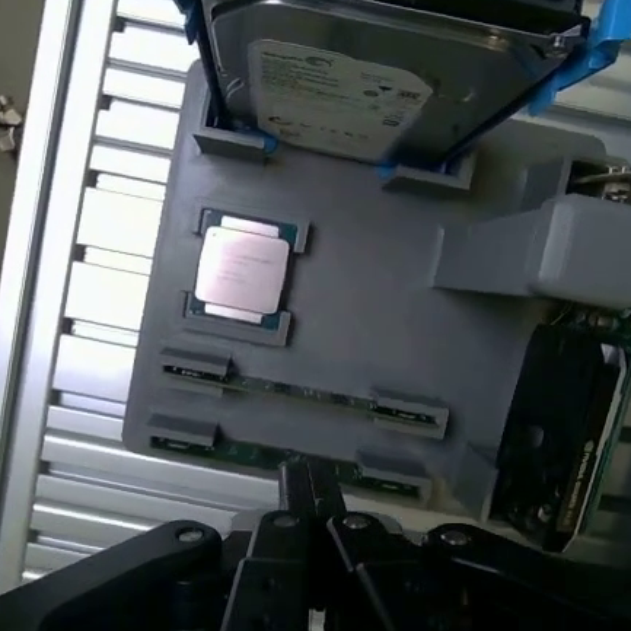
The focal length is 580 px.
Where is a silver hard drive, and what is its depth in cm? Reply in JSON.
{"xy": [379, 88], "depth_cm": 18.7}
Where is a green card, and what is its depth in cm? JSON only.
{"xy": [574, 430], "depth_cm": 23.1}
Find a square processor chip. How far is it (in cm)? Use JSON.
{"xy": [241, 268], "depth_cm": 28.3}
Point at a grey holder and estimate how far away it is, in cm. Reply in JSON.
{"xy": [379, 314], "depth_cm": 29.7}
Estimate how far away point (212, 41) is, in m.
0.18
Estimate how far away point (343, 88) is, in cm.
19.5
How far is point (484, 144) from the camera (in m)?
0.29
